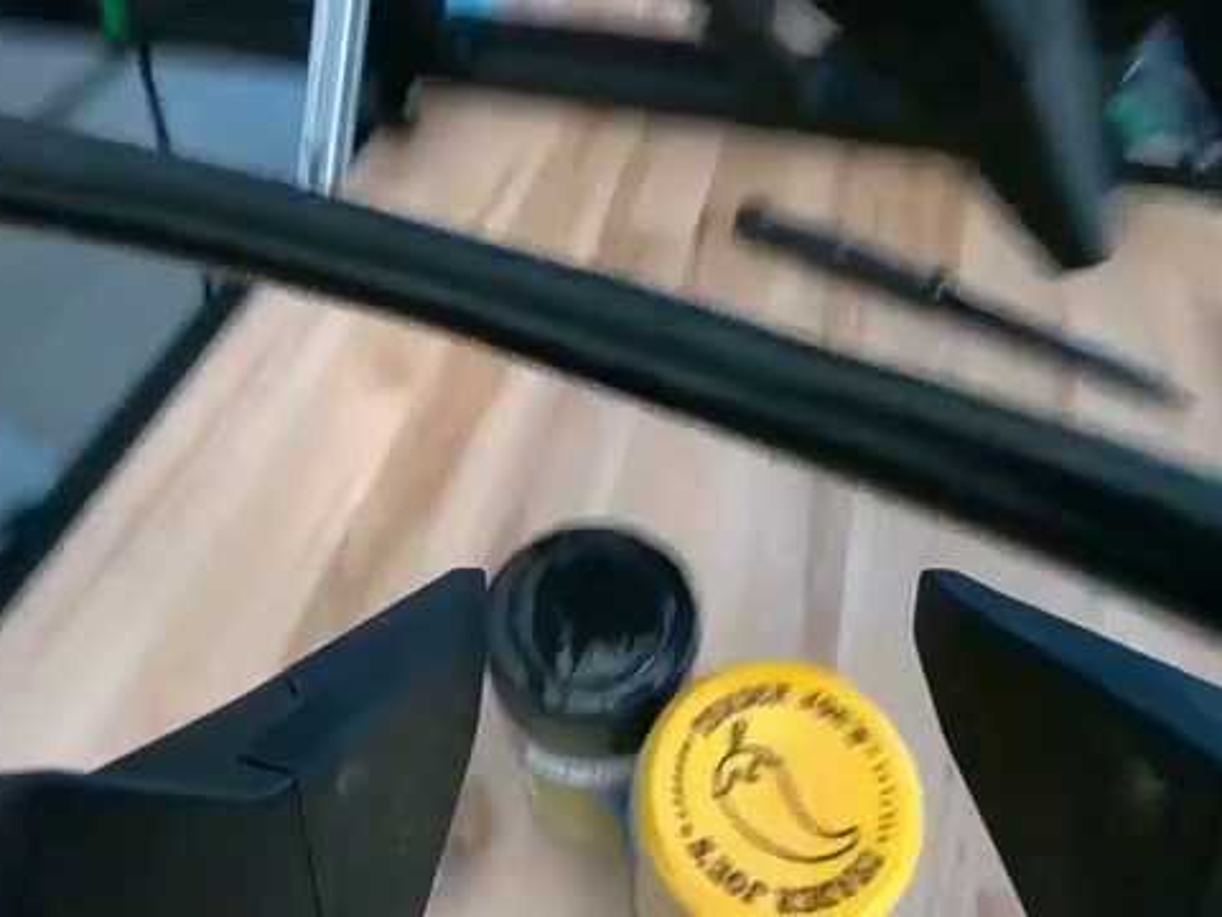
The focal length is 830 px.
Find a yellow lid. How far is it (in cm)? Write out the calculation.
Pixel: (780, 818)
Edges: (635, 789), (917, 789)
Apparent size = 917 - 635 = 282 px
Physical size ≈ 4.8 cm
Depth = focal length * physical size / apparent size = 830 * 4.8 / 282 = 14.1 cm
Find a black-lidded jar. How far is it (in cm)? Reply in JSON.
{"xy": [594, 612], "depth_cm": 16.2}
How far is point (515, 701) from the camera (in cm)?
16.1
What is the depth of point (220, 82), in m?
0.494
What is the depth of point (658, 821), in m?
0.137
